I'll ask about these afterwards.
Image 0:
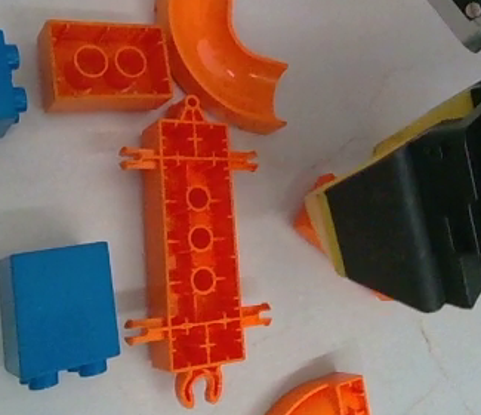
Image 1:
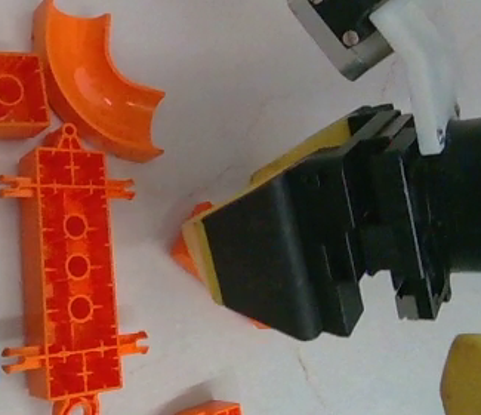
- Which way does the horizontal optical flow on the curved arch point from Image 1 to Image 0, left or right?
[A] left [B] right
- [B]
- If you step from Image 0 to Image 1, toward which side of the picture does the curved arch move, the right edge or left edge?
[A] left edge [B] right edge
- [A]
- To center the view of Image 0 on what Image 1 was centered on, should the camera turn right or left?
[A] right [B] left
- [A]
